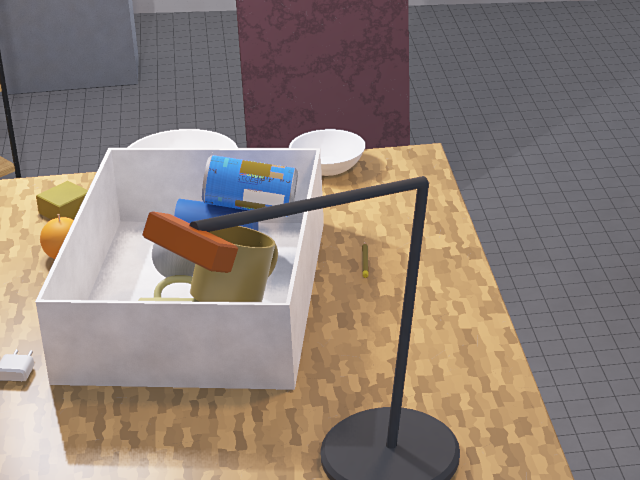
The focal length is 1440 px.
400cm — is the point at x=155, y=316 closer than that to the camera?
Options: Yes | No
Yes
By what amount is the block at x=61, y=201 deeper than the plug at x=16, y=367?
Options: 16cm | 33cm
33cm
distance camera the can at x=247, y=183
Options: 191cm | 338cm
191cm
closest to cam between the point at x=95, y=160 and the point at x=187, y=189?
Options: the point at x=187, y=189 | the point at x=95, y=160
the point at x=187, y=189
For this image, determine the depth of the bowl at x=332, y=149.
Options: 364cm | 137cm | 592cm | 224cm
224cm
